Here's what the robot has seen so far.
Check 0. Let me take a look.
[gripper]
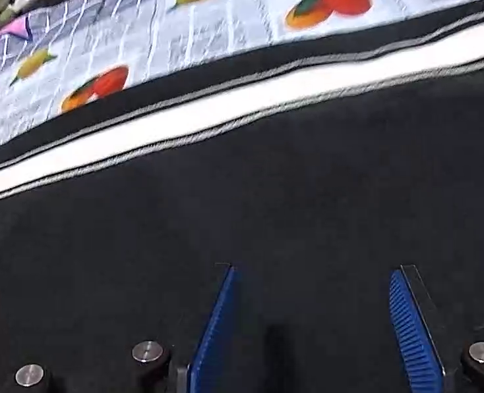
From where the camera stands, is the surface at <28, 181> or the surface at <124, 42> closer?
the surface at <28, 181>

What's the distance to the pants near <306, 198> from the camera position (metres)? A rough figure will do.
approximately 0.21 metres

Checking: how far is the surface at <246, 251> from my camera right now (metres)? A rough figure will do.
approximately 0.20 metres

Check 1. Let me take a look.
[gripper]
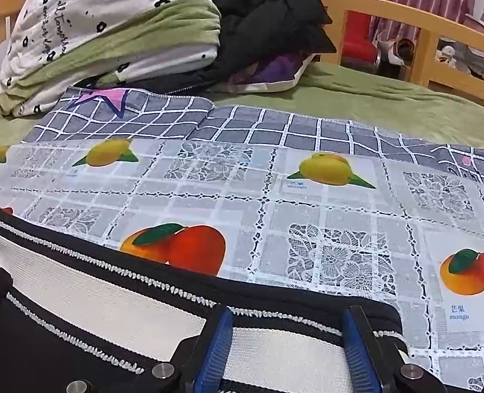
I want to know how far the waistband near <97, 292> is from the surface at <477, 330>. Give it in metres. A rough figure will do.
approximately 0.24 metres

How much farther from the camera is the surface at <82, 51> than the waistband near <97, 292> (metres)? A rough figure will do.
approximately 0.34 metres

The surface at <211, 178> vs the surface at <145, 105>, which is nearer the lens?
the surface at <211, 178>

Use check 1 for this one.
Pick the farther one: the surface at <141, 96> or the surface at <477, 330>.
the surface at <141, 96>

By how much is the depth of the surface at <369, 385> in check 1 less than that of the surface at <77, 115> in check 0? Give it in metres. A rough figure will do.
0.27 metres

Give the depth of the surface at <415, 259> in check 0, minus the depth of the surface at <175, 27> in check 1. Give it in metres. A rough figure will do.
-0.28 metres

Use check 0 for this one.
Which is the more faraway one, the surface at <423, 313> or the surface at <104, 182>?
the surface at <104, 182>

